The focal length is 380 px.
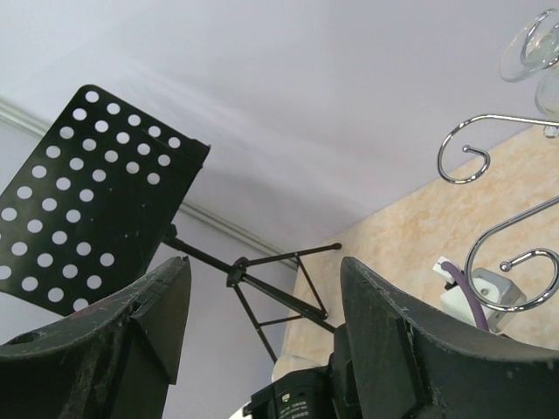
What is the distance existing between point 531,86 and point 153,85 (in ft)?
2.284

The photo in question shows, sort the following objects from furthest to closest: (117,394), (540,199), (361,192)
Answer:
(361,192) > (540,199) > (117,394)

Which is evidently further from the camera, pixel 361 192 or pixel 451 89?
pixel 361 192

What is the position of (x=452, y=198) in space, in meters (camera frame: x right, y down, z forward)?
(0.341, -0.021, 0.747)

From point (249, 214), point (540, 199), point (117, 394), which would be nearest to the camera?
point (117, 394)

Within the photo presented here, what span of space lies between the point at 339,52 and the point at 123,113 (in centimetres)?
41.7

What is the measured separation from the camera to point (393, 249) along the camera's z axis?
82.3 cm

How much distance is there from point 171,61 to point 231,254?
0.563 meters

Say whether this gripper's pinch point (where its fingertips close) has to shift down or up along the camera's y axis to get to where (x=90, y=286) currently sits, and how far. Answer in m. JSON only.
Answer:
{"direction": "down", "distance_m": 0.110}

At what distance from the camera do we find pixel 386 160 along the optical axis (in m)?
0.812

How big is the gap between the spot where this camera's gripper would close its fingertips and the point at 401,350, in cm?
7.6

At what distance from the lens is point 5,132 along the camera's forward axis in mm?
893

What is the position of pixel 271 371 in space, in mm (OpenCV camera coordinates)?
(-23, 435, 1008)

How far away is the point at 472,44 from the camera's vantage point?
1.932 feet

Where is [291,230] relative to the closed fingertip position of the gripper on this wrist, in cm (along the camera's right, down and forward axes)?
(4.0, 4.0, 93.7)

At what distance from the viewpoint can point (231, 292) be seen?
104.4cm

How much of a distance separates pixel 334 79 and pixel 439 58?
0.176m

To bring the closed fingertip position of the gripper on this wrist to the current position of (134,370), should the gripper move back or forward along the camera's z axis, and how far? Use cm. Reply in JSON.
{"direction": "back", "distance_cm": 6.2}

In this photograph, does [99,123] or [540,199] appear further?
[99,123]

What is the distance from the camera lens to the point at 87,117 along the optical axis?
0.691 m

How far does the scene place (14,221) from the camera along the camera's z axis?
2.001 feet

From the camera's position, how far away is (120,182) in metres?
0.690

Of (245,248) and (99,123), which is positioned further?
(245,248)

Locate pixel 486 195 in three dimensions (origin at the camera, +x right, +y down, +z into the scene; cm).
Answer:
(37.1, -2.6, 67.9)

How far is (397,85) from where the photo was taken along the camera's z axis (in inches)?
26.50

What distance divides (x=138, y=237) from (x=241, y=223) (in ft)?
1.494

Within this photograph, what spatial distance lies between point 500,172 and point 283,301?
18.43 inches
